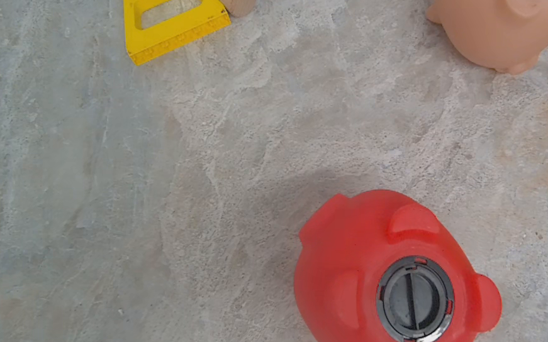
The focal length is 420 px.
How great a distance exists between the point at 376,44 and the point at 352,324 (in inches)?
9.83

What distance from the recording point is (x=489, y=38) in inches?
11.98

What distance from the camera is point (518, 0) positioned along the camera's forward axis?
10.66 inches

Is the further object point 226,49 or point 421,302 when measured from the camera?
point 226,49

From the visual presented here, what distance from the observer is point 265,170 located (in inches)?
13.90

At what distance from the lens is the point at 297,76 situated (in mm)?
378

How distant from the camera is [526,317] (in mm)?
282

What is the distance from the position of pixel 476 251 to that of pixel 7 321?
1.149ft

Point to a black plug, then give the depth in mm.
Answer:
(413, 299), 218 mm

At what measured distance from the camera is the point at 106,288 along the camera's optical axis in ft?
1.13

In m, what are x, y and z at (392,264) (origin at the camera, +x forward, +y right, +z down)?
(0.220, 0.064, 0.048)

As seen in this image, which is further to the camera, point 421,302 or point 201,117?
point 201,117

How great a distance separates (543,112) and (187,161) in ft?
1.00

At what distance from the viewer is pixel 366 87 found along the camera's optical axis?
0.36 meters

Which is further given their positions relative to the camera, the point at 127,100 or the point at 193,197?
the point at 127,100

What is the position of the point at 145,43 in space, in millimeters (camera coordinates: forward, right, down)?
(401, -111, -107)

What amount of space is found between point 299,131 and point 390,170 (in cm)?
8.3

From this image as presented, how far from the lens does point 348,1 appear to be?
15.61 inches
